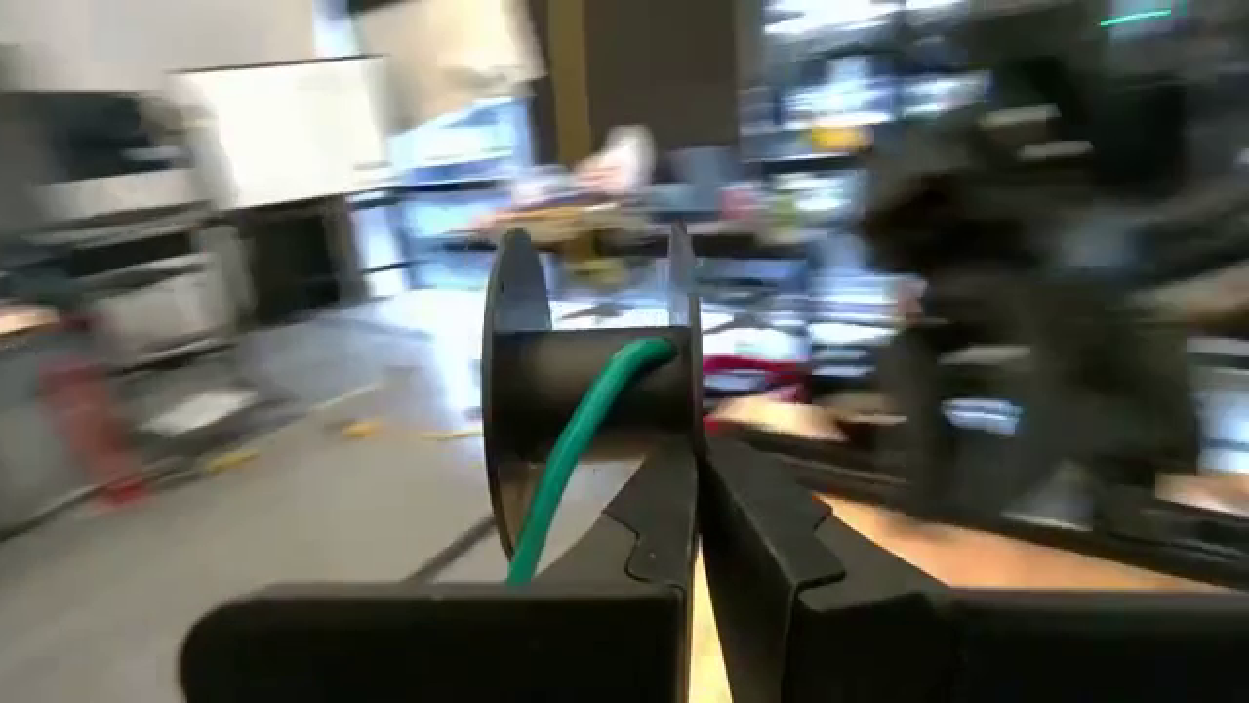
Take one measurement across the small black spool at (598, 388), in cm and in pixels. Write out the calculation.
Real span ~ 4.1 cm
Opposite edges: (482, 393), (700, 385)
Span in the image = sqrt((700 - 482)**2 + (393 - 385)**2) = 218 px
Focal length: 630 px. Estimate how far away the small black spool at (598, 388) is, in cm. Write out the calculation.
Distance = focal length * real span / span in the image = 630 * 4.1 / 218 = 11.8 cm
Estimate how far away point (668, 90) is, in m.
3.455
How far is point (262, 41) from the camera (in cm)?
394.5
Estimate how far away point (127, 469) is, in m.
2.675
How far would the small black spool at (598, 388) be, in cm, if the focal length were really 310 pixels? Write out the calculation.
Distance = focal length * real span / span in the image = 310 * 4.1 / 218 = 5.8 cm
